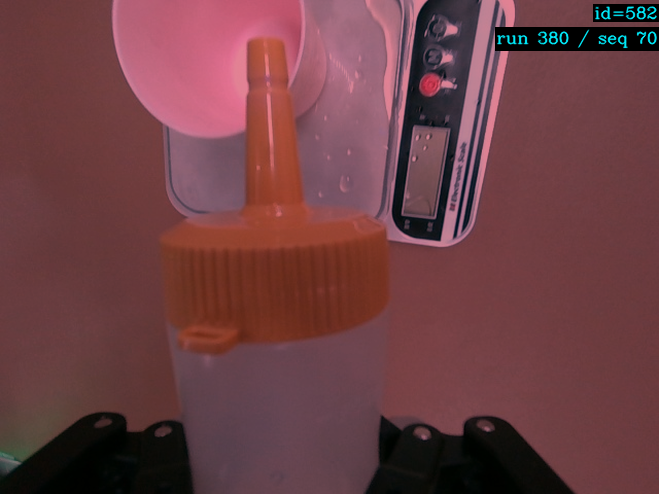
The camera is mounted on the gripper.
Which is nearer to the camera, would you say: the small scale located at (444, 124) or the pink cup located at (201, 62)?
the pink cup
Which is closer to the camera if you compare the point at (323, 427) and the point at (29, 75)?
the point at (323, 427)
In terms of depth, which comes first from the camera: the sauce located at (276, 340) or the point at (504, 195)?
the sauce located at (276, 340)
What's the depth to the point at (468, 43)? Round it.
roughly 22 cm
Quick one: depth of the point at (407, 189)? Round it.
roughly 25 cm
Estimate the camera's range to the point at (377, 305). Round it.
roughly 29 cm
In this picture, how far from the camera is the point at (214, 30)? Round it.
roughly 19 cm
